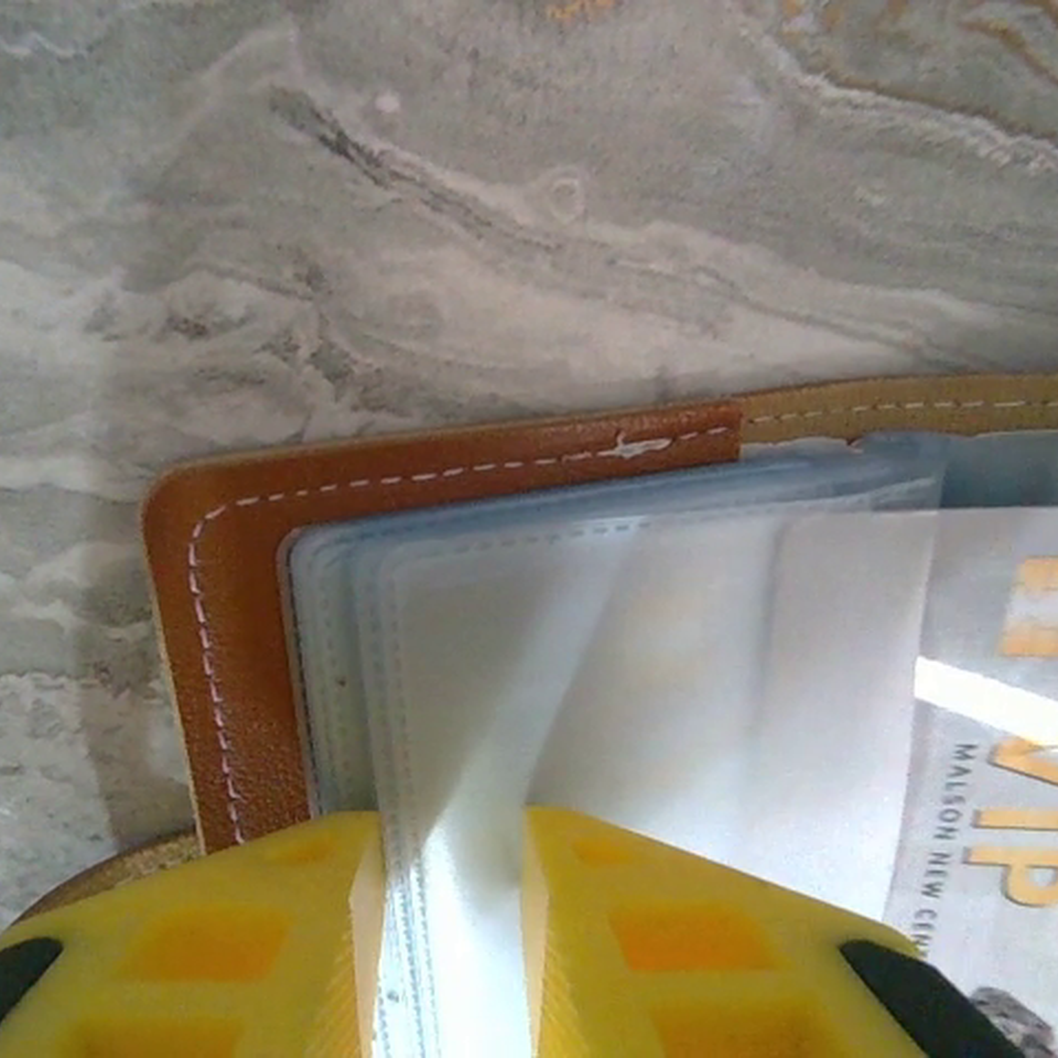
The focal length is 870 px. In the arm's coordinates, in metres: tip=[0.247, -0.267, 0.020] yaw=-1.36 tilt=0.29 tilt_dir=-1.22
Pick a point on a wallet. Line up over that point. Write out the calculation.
Wallet: pixel (221, 519)
Where the gripper would land: (448, 855)
Error right in the picture ≈ -0.020 m
Error up in the picture ≈ 0.040 m
Picture right, in the arm's axes = (cos(yaw), sin(yaw)) = (cos(-1.36), sin(-1.36)) = (0.209, -0.978)
Picture up, in the arm's axes = (-sin(yaw), cos(yaw)) = (0.978, 0.209)
Move = error right × picture right + error up × picture up = -0.020 × (0.209, -0.978) + 0.040 × (0.978, 0.209) = (0.035, 0.028) m
New position = tip + move = (0.247, -0.267) + (0.035, 0.028) = (0.282, -0.239) m
Length of the move = √(0.035² + 0.028²) = 0.045 m
Lined up already (within 0.02 m)? 0.045 ≥ 0.02, so no
